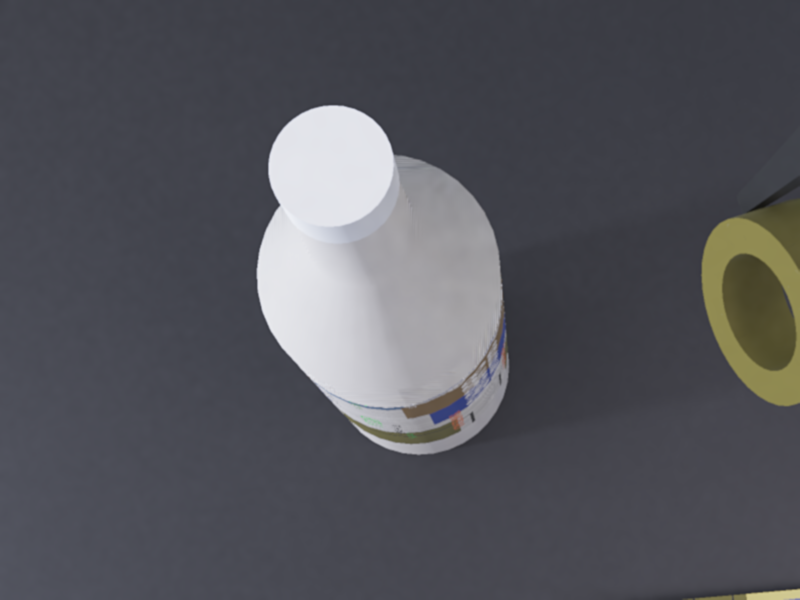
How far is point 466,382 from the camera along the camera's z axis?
1.705 ft

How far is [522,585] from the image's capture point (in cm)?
64.0

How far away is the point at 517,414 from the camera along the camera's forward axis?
0.655m

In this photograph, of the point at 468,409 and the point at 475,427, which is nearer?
the point at 468,409

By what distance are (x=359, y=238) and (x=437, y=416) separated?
0.593 ft

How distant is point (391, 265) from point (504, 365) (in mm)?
196

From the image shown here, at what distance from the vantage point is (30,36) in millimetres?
709

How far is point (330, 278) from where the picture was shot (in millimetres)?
427

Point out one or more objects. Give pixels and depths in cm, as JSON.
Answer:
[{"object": "bottle", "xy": [383, 284], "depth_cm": 42.9}]

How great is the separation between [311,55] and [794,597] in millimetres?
312

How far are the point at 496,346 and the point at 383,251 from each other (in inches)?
5.44

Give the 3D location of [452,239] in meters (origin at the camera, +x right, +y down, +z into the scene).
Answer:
(0.015, -0.018, 0.450)

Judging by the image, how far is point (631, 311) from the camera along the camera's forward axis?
25.97 inches

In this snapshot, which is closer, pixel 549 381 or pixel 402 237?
pixel 402 237

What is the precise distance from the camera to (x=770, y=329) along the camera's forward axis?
0.418 metres

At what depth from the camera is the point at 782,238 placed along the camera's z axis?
0.384 meters

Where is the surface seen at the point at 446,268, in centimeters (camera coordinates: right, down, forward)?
(1.3, -0.9, 44.6)
